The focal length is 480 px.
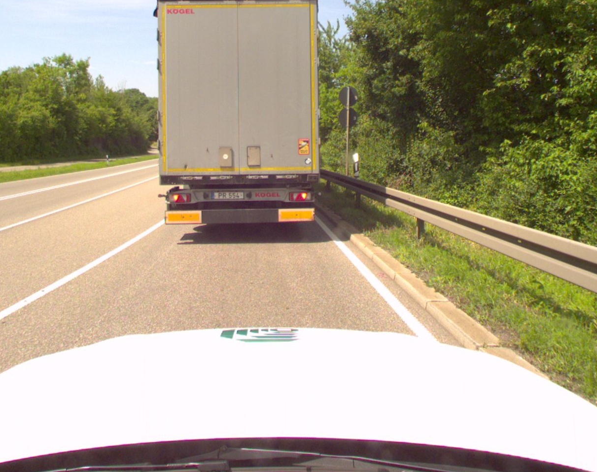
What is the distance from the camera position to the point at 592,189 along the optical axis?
6913mm

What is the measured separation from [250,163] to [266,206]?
37.1 inches

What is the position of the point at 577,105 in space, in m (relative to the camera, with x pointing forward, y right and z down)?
(8.35, 4.68, -2.22)

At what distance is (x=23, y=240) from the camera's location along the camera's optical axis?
7.72 metres

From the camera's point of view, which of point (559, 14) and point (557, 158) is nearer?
point (559, 14)

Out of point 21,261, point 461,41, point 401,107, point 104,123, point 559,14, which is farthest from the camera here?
point 104,123

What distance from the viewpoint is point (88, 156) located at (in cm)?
6124

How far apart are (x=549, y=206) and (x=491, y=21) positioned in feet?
11.0

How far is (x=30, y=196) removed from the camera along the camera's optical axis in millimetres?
15016

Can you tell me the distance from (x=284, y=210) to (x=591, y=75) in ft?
16.8

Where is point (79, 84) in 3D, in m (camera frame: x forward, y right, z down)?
(60.08, -30.06, -20.16)

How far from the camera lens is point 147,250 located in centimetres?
720

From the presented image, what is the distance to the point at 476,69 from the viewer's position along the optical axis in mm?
11602

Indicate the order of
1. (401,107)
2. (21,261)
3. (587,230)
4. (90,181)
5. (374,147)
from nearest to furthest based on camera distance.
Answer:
(21,261) < (587,230) < (401,107) < (374,147) < (90,181)

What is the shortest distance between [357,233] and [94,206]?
7.54 metres

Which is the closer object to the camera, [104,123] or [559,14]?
[559,14]

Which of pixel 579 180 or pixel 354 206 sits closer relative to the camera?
pixel 579 180

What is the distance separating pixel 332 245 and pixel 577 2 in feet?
14.5

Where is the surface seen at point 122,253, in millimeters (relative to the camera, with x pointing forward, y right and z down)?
(6935, -2610, 237)

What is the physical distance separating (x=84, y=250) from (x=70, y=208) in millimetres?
5556

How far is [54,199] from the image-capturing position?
46.8 ft

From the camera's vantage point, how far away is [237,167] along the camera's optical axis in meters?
7.43

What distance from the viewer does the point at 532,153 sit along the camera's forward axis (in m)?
8.49
